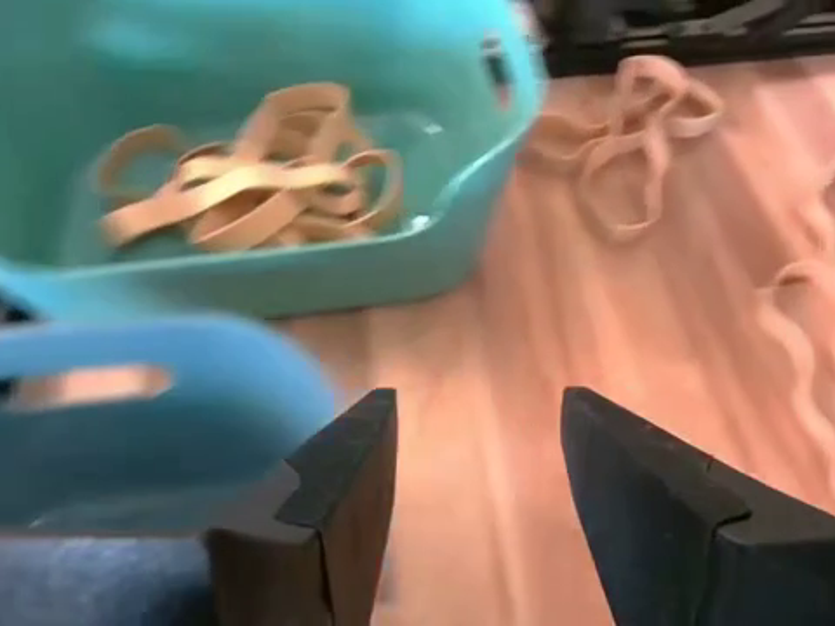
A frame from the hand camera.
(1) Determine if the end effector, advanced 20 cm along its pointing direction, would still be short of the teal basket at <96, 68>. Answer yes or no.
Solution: Yes
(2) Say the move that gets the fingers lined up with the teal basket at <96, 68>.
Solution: I'd say 21.3 cm to the left and 8.2 cm up.
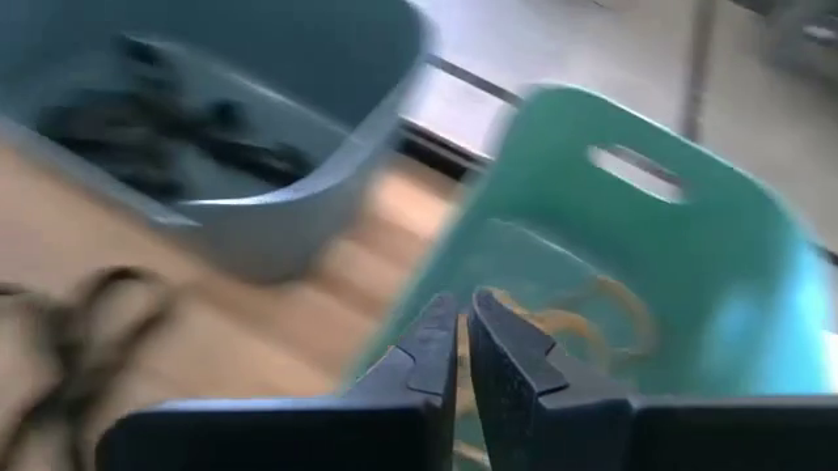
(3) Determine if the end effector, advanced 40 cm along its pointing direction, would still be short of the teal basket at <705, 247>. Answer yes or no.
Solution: No
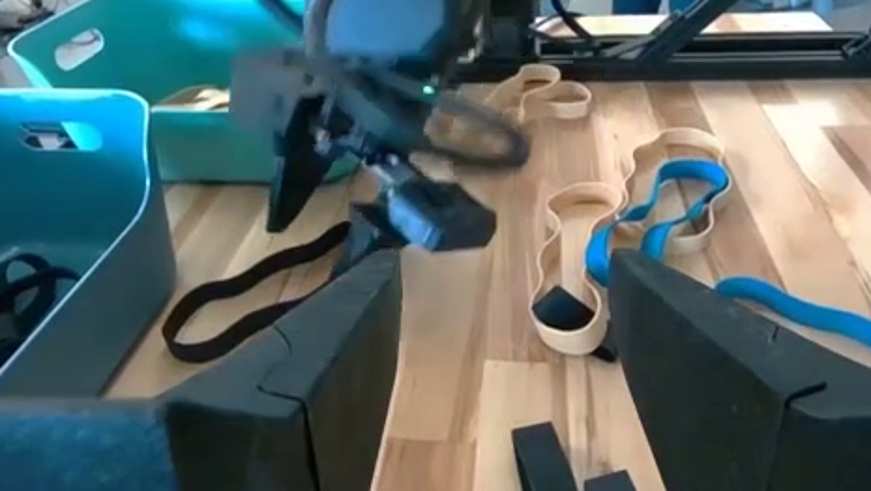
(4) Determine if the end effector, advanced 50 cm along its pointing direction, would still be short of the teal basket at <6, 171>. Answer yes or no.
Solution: No
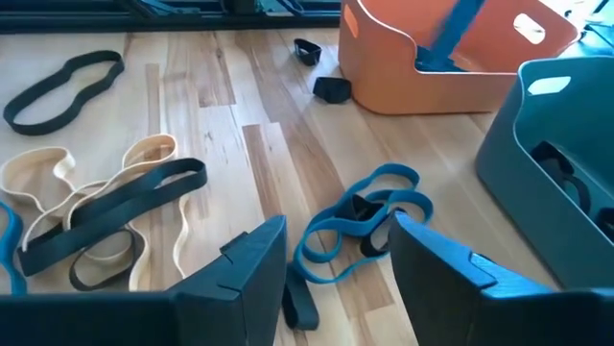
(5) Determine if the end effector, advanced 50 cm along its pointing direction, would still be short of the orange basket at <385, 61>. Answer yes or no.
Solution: No
